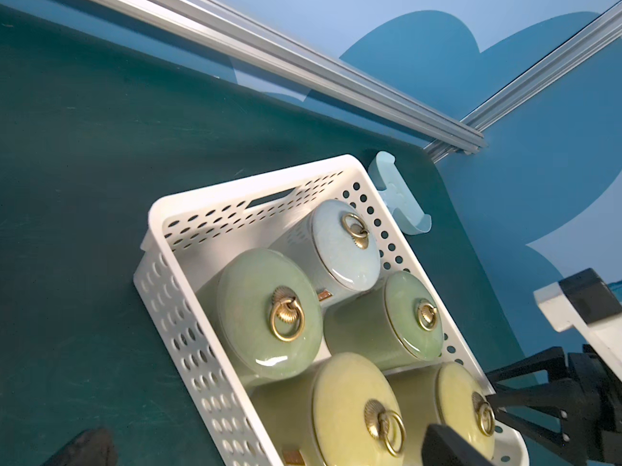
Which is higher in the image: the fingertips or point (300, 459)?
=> The fingertips
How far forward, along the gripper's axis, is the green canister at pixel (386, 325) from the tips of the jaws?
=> About 14.0cm
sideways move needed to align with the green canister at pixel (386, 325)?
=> Right 9.2cm
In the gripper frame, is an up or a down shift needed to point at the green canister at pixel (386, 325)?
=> Down
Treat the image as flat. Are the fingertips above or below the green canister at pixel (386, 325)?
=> Below
